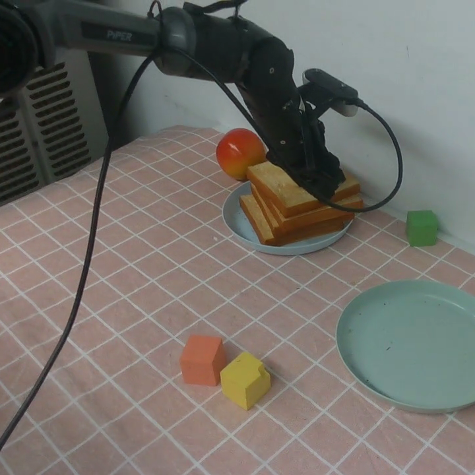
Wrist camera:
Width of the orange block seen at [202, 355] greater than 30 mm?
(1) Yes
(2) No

1

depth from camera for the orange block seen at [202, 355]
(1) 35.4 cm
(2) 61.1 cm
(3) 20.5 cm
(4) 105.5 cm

2

